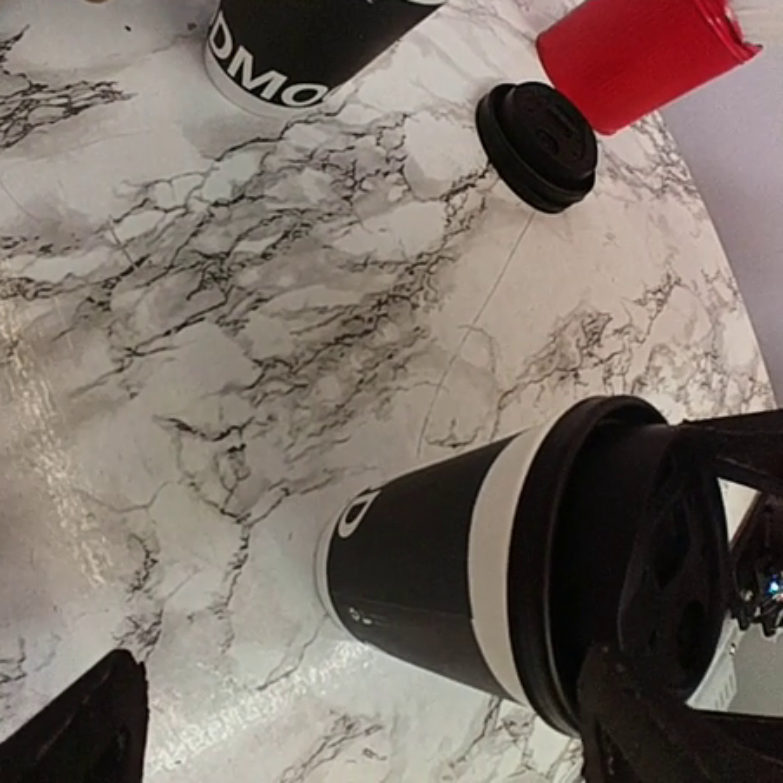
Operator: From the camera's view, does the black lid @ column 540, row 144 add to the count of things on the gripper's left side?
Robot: no
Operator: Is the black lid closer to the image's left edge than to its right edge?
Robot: no
